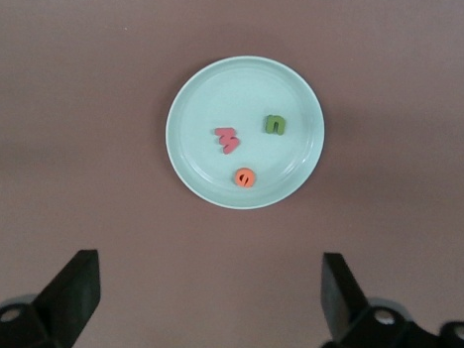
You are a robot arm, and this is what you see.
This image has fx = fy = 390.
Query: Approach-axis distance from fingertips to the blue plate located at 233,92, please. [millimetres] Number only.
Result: 329
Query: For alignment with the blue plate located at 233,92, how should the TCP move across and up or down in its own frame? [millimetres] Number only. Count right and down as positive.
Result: 6, -58
